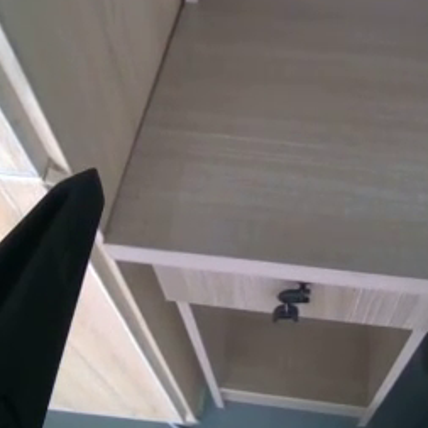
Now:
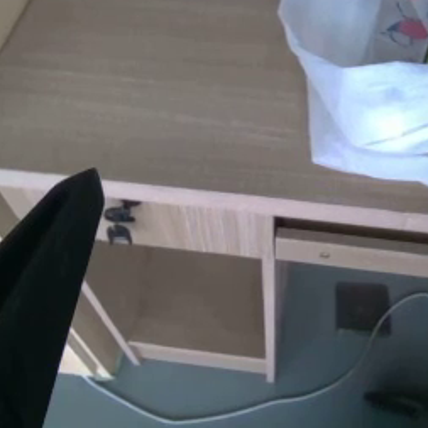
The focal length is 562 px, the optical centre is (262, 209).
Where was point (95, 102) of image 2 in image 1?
[263, 171]
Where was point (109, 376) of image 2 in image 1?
[194, 421]
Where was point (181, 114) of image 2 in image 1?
[360, 185]
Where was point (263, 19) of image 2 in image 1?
[423, 72]
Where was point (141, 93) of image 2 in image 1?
[311, 161]
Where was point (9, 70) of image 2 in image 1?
[160, 132]
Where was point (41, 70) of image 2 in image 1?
[195, 132]
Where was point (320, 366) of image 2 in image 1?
[413, 409]
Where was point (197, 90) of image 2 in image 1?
[371, 157]
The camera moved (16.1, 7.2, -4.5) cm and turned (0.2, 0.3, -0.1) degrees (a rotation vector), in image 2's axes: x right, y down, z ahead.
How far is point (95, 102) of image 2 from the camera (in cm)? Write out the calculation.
Match in image 1: (263, 171)
Lens distortion: small
Without the rotation = (263, 171) rotated by (-0.2, -0.3, 0.1) degrees = (260, 173)
Shift in x = 260 − 95 = 165 px
Pixels from centre = 260 − 262 = -2 px
Depth = (focal length × move right − pixels from centre × move ahead) ÷ shift = (562 × 16.1 − (-2) × (-4.5)) ÷ 165 = (9048.2 − 9) ÷ 165 = 9039.2 ÷ 165 = 54.8 cm
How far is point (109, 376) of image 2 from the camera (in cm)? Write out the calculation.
Match in image 1: (194, 421)
Lens distortion: small
Without the rotation = (194, 421) rotated by (-0.2, -0.3, 0.1) degrees = (191, 423)
Shift in x = 191 − 109 = 82 px
Pixels from centre = 191 − 262 = -71 px
Depth = (focal length × move right − pixels from centre × move ahead) ÷ shift = (562 × 16.1 − (-71) × (-4.5)) ÷ 82 = (9048.2 − 319.5) ÷ 82 = 8728.7 ÷ 82 = 106.4 cm
